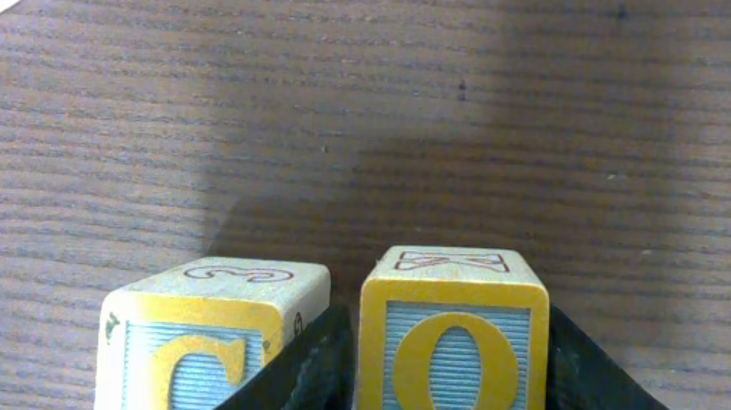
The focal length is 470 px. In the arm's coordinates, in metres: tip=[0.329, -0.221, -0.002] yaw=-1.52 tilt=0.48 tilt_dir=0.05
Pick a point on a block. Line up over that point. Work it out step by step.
Block: pixel (454, 302)
Going straight down, the gripper lands at: (431, 332)
Error right in the picture ≈ 0.004 m
Error up in the picture ≈ 0.012 m
Picture right, in the arm's axes = (cos(yaw), sin(yaw)) = (cos(-1.52), sin(-1.52)) = (0.051, -0.999)
Picture up, in the arm's axes = (-sin(yaw), cos(yaw)) = (0.999, 0.051)
Move = error right · picture right + error up · picture up = 0.004 · (0.051, -0.999) + 0.012 · (0.999, 0.051) = (0.012, -0.003) m
Goal = tip + move = (0.329, -0.221) + (0.012, -0.003) = (0.341, -0.224) m
Length of the move = √(0.012² + (-0.003)²) = 0.012 m
Already lined up (within 0.02 m)? 0.012 < 0.02, so yes
